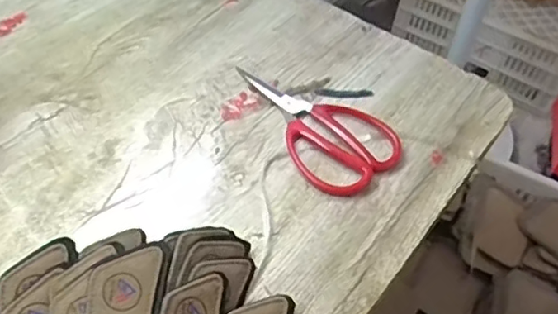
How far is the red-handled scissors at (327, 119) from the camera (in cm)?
57.1
